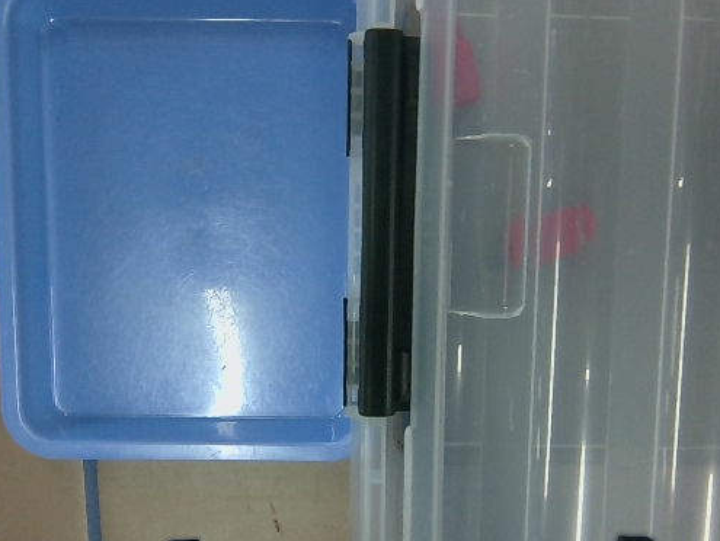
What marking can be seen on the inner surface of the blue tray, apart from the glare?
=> Fine, light scratches
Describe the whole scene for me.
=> An empty blue plastic tray sits on the left, on a light brown surface. On the right is a translucent plastic container with a long black strip along its side, and two blurry pink shapes show through the plastic. Bright reflections shine off both the tray and the container.
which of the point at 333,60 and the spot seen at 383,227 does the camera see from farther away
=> point at 333,60
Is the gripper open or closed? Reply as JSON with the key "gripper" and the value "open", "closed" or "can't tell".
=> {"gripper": "can't tell"}
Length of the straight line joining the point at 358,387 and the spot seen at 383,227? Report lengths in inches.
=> 3.0
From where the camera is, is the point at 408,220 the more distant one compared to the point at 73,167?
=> no
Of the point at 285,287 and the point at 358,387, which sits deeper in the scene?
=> point at 285,287
